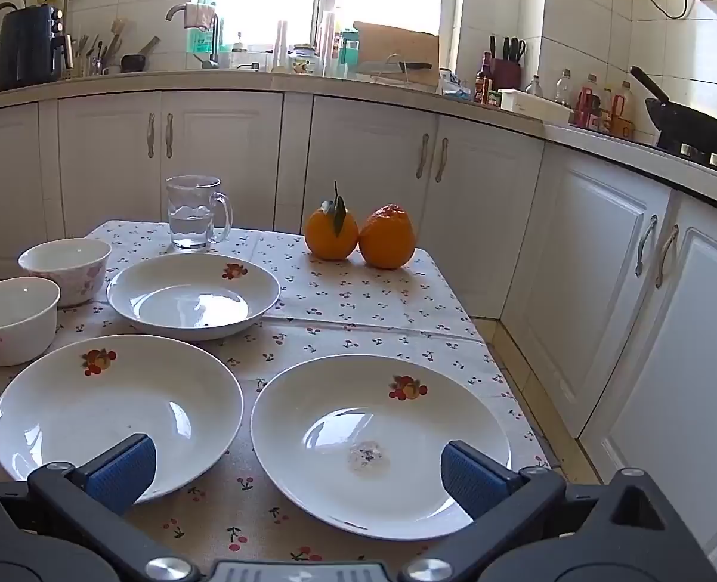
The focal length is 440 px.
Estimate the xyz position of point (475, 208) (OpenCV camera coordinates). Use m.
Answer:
(0.386, -0.275, 1.418)

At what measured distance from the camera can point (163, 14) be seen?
143.8 centimetres

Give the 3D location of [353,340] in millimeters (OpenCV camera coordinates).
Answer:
(-5, 50, 456)

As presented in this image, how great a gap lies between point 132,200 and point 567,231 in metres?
1.348

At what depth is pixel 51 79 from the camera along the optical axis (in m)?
1.137

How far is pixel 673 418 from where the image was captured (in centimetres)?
71.9

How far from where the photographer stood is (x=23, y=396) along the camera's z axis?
0.251 m

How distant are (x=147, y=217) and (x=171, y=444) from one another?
123.6 centimetres

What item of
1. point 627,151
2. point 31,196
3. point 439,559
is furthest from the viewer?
point 31,196

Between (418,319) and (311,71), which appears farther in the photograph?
(311,71)

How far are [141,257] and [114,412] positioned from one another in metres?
0.330

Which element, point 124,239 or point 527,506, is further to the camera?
point 124,239

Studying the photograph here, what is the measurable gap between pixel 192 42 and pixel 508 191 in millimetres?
1315

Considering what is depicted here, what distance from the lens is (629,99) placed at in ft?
4.658

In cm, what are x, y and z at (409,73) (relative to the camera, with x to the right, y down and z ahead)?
(21.8, -84.9, 158.5)

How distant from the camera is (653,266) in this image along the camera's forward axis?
2.714 feet

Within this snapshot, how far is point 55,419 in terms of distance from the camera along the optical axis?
263mm

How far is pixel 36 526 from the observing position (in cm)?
6.3

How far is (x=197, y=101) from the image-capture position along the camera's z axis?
46.91 inches

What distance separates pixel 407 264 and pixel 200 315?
0.351 m

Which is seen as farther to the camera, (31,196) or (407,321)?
(31,196)

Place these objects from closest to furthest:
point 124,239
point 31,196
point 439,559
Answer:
point 439,559
point 124,239
point 31,196

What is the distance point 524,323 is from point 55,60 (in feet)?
6.073
